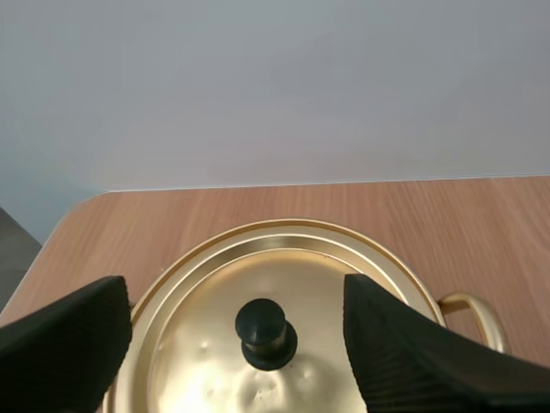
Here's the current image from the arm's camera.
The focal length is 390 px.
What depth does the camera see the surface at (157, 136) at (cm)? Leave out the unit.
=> 34.5
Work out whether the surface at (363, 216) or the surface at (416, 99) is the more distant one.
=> surface at (363, 216)
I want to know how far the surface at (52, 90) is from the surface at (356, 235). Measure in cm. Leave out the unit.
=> 27.4
